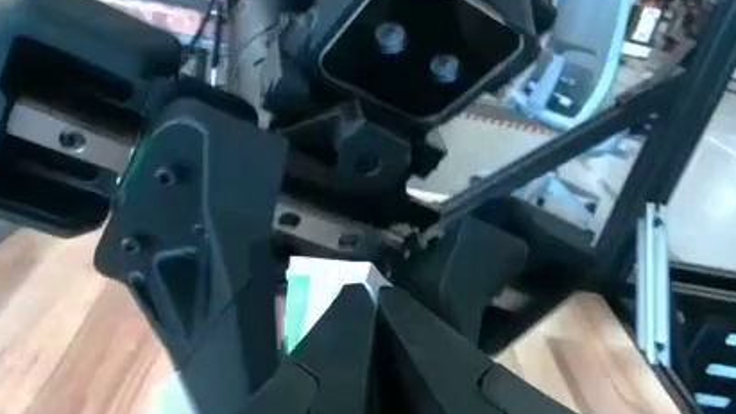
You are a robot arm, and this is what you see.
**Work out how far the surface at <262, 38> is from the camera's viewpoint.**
20.2 cm

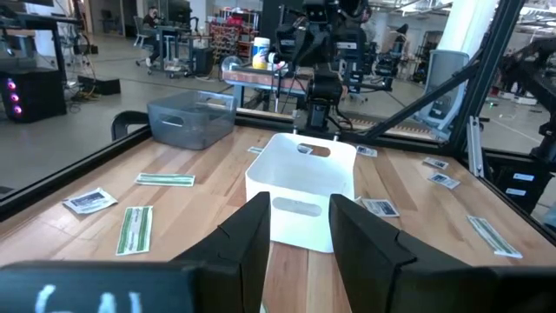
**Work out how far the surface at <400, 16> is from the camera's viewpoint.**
384.1 cm

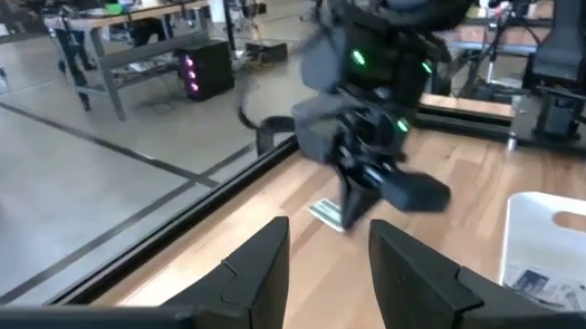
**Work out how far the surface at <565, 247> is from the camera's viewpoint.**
34.2 cm

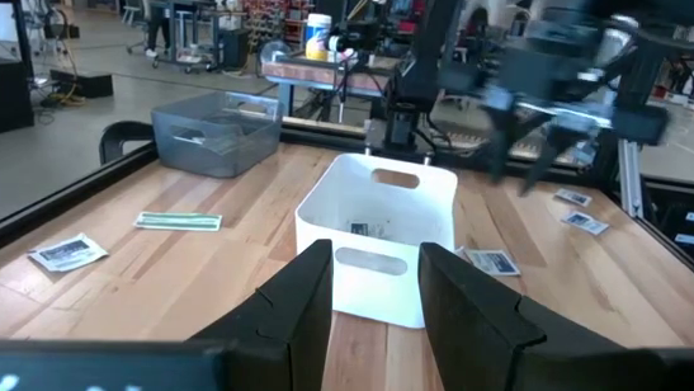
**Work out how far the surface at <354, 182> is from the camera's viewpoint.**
49.6 cm

